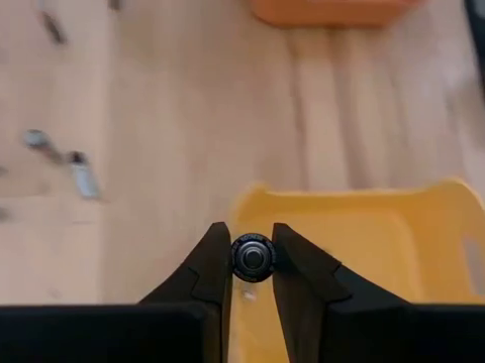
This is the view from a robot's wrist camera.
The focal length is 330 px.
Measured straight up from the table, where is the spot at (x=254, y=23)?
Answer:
Approximately 0.000 m.
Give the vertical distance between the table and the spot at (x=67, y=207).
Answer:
Approximately 0.000 m.
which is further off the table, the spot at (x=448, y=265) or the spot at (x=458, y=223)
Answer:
The spot at (x=458, y=223).
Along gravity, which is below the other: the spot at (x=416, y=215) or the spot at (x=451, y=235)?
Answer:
The spot at (x=416, y=215).
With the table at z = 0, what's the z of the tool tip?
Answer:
Approximately 0.189 m.
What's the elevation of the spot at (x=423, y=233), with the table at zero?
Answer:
Approximately 0.019 m.
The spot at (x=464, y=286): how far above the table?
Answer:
Approximately 0.043 m.
